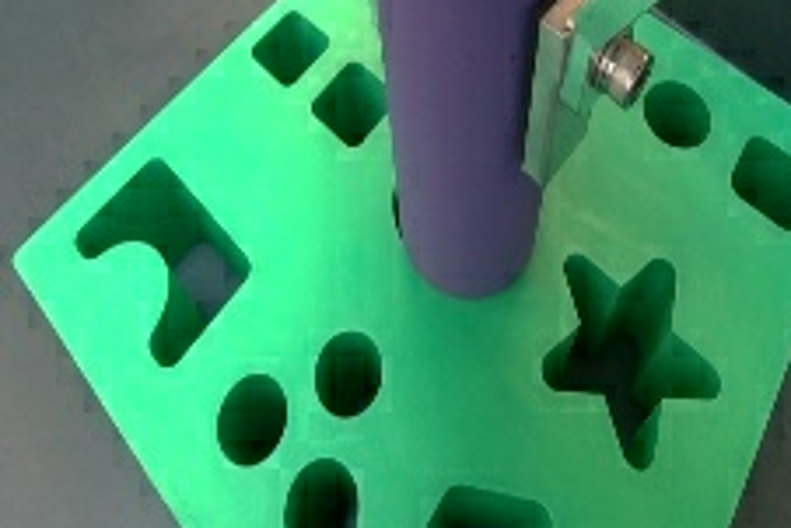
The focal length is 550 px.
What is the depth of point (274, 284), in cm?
18.7
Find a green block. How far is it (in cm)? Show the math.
Location: (694, 194)
Edge pixels: (81, 190), (760, 434)
Size in the image = sqrt((760 - 81)**2 + (434 - 190)**2) = 722 px
Real size ~ 24.2 cm
Distance from the camera = focal length * real size / size in the image = 550 * 24.2 / 722 = 18.4 cm
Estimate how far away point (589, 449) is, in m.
0.162
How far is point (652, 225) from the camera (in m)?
0.194
